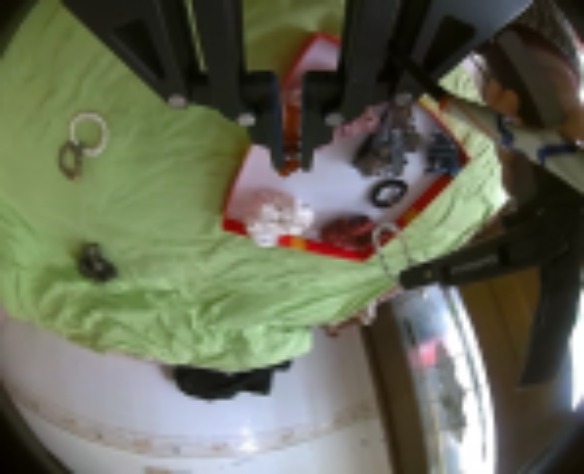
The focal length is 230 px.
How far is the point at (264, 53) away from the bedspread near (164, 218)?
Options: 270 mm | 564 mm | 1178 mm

270 mm

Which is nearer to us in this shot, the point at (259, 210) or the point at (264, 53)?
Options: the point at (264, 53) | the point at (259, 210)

the point at (264, 53)

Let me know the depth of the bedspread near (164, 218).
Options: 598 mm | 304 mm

304 mm

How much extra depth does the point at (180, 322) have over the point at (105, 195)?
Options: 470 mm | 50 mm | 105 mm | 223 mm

223 mm

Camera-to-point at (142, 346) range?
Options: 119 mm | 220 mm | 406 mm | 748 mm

406 mm

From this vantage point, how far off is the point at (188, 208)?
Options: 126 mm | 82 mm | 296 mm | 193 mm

296 mm

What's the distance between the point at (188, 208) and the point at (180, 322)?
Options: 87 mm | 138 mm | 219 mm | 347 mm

347 mm

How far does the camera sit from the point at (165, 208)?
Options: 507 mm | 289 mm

289 mm

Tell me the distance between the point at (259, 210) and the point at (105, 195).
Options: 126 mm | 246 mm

246 mm

